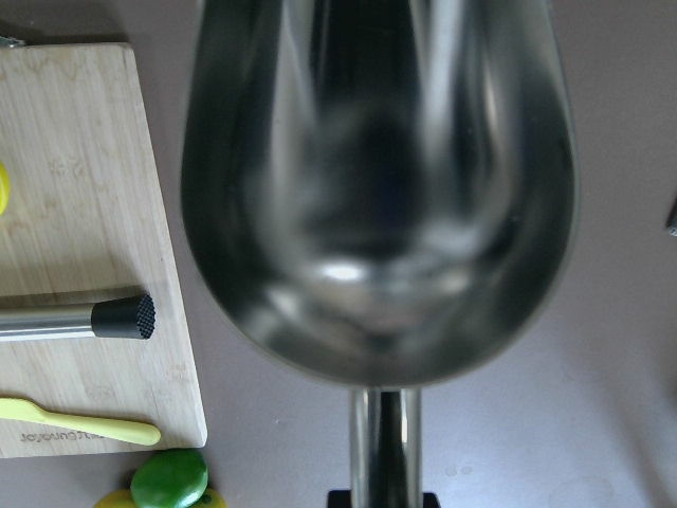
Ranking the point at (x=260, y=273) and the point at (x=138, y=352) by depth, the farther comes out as the point at (x=138, y=352).
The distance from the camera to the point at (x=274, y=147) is 0.148 m.
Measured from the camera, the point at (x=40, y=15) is 0.291 m away.
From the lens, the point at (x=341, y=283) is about 0.130 m away.
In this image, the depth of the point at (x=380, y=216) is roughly 0.139 m.
